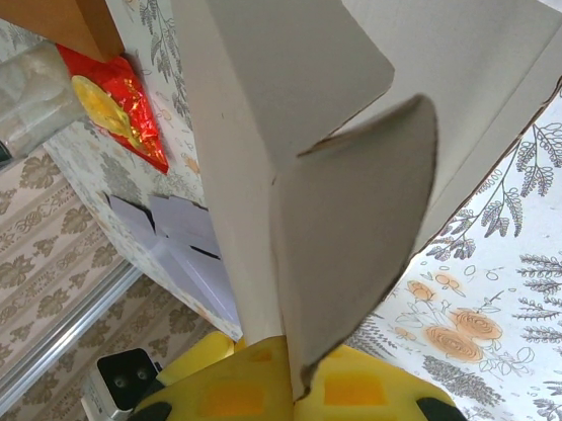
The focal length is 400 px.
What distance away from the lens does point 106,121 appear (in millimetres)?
326

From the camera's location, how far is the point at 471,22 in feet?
0.41

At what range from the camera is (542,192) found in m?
0.15

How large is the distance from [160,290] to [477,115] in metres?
0.88

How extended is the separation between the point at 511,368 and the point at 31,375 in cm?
88.6

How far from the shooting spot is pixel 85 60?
278mm

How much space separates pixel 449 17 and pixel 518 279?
0.13m

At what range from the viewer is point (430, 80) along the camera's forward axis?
14.5 cm

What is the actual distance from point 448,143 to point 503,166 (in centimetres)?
2.3

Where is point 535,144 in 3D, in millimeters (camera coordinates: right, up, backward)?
(92, 24, -140)

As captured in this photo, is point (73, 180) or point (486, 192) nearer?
point (486, 192)

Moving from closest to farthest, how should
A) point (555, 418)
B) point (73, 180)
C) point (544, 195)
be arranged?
1. point (544, 195)
2. point (555, 418)
3. point (73, 180)

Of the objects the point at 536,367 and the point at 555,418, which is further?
the point at 555,418

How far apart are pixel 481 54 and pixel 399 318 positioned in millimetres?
217

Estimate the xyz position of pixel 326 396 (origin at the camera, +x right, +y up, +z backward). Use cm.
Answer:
(0.8, -3.3, -7.1)

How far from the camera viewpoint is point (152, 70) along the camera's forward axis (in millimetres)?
260

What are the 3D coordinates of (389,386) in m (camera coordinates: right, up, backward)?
(0.018, -0.030, -0.067)

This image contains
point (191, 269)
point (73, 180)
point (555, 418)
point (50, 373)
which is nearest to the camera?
point (555, 418)

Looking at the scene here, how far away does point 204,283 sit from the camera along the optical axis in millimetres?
525

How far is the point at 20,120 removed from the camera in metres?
0.30

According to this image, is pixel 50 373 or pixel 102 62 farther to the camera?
pixel 50 373

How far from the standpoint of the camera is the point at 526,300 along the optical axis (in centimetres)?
20.0
